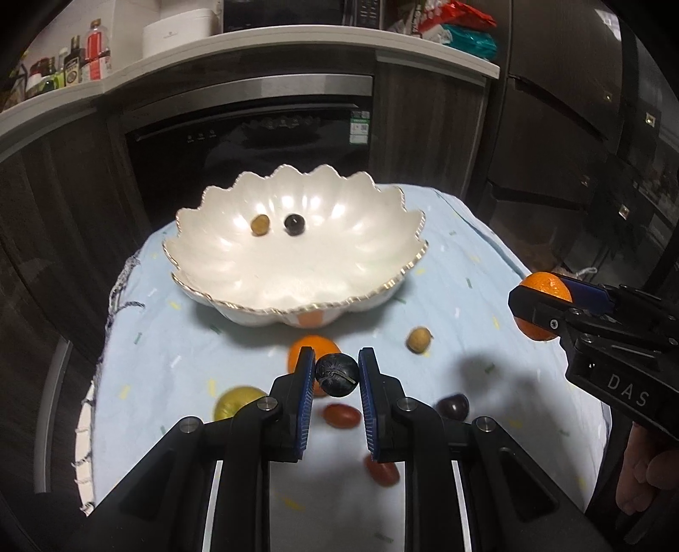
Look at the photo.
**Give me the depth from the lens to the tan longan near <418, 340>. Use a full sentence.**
Measured from the camera, the tan longan near <418, 340> is 21.7cm away.

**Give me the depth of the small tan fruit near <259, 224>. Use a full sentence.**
Measured from the camera, the small tan fruit near <259, 224> is 32.1cm away.

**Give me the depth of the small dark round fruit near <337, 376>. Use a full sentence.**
Measured from the camera, the small dark round fruit near <337, 376> is 11.1cm away.

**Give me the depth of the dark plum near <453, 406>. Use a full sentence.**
Measured from the camera, the dark plum near <453, 406> is 16.7cm away.

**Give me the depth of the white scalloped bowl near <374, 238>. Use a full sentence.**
Measured from the camera, the white scalloped bowl near <374, 238> is 32.2cm away.

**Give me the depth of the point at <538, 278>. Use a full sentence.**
Measured from the camera, the point at <538, 278> is 12.3cm away.

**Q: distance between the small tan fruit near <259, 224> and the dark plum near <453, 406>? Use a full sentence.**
Going straight from the small tan fruit near <259, 224> to the dark plum near <453, 406> covers 29.8cm.

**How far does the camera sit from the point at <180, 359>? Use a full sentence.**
The point at <180, 359> sits 20.6cm from the camera.

